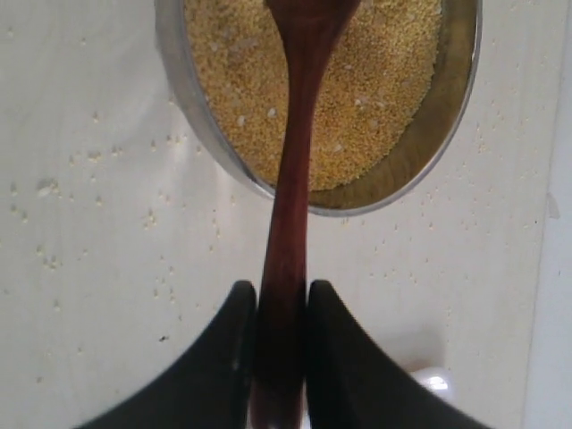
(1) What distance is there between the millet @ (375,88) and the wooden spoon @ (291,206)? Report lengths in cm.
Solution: 10.4 cm.
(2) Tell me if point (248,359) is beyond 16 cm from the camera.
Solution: No.
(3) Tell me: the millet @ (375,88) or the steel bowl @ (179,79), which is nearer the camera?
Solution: The steel bowl.
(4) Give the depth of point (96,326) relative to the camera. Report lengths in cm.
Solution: 18.2 cm.
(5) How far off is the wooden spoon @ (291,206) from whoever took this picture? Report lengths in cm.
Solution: 10.8 cm.
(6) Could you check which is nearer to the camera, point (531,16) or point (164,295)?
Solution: Point (164,295).
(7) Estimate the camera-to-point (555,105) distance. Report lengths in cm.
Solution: 37.3 cm.
